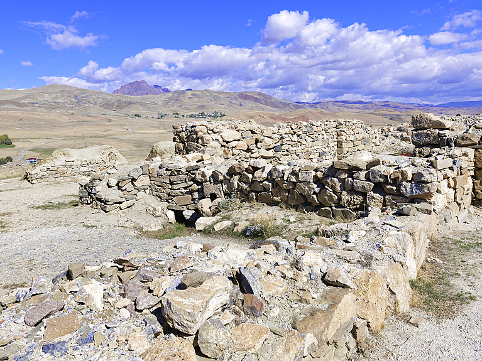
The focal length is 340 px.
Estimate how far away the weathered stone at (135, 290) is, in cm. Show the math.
Opposite edges: (125, 296), (142, 282)
Actual span ≈ 19.6 cm
Apparent span = √((142 − 125)² + (296 − 282)²) = 22 px
Distance = focal length × actual span / apparent span = 340 × 19.6 / 22 = 302.9 cm
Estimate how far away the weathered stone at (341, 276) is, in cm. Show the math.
Opposite edges: (323, 279), (355, 285)
Actual span ≈ 31.5 cm
Apparent span = √((355 − 323)² + (285 − 279)²) = 33 px
Distance = focal length × actual span / apparent span = 340 × 31.5 / 33 = 324.5 cm
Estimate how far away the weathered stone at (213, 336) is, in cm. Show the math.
Opposite edges: (214, 318), (214, 358)
Actual span ≈ 28.1 cm
Apparent span = 358 − 318 = 40 px
Distance = focal length × actual span / apparent span = 340 × 28.1 / 40 = 238.8 cm
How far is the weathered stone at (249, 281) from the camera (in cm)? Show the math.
Opposite edges: (256, 267), (256, 296)
Actual span ≈ 25.3 cm
Apparent span = 296 − 267 = 29 px
Distance = focal length × actual span / apparent span = 340 × 25.3 / 29 = 296.6 cm
